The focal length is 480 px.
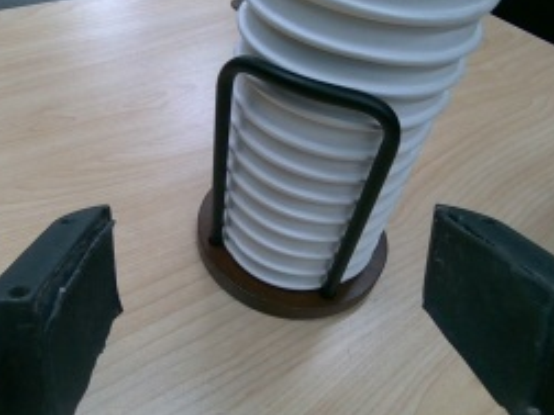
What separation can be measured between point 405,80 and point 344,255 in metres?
0.085

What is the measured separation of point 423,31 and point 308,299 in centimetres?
13.7

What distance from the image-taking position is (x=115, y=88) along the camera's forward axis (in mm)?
357

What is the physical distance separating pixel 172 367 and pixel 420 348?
0.405ft

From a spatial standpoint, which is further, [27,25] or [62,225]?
[27,25]

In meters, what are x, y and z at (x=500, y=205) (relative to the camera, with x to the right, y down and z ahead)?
(0.147, -0.001, 0.336)

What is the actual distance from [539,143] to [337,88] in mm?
301

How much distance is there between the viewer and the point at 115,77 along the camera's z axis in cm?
36.7

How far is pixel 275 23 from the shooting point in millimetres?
158

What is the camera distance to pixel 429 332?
254 millimetres

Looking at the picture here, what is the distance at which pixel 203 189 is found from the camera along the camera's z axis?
0.976 ft

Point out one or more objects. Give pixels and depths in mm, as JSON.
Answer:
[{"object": "holder", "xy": [295, 284], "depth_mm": 239}]

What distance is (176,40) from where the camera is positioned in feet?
1.388

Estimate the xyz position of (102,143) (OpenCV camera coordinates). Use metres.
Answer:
(-0.118, -0.043, 0.311)

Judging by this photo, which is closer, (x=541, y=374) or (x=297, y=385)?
(x=541, y=374)

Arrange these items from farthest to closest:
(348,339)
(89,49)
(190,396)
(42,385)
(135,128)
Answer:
(89,49) → (135,128) → (348,339) → (190,396) → (42,385)

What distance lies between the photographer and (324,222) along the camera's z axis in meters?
0.206

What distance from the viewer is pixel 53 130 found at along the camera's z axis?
1.023 feet
